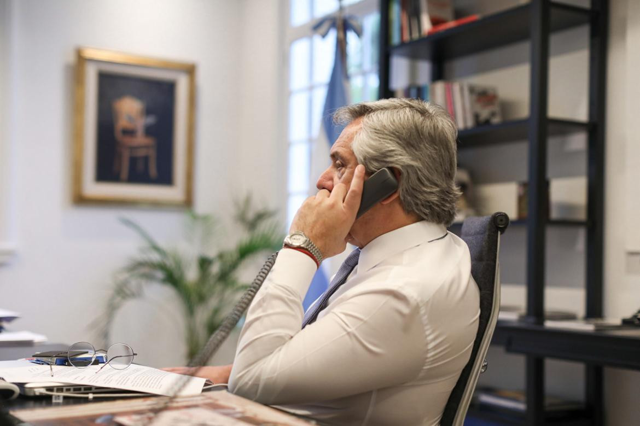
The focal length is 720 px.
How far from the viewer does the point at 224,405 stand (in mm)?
1086

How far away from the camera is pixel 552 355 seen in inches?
101

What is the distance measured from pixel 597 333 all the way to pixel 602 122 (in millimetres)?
959

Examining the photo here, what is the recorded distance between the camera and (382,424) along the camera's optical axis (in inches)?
52.1

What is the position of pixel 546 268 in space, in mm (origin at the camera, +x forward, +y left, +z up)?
(3166, -992, -242)

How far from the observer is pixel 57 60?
4699 millimetres

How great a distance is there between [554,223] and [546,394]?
802 millimetres

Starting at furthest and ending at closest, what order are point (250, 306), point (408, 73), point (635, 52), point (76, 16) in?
point (76, 16) > point (408, 73) > point (635, 52) > point (250, 306)

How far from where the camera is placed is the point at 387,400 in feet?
4.33

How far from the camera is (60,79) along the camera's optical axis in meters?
4.71

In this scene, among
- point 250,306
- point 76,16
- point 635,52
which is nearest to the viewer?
point 250,306

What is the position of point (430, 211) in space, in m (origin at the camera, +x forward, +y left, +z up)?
(1.51, -0.23, 0.00)

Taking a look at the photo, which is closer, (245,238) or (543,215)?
(543,215)

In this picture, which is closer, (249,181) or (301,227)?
(301,227)

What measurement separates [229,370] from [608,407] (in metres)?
1.92

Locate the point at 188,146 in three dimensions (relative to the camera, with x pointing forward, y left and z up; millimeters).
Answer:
(5129, 930, 474)

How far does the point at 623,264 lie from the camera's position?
2848 mm

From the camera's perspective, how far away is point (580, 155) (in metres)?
3.03

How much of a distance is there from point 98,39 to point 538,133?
10.6 feet

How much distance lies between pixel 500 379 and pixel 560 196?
924mm

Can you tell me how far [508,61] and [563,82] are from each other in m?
0.36

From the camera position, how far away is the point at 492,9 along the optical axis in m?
3.45

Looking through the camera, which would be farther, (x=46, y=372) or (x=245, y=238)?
(x=245, y=238)
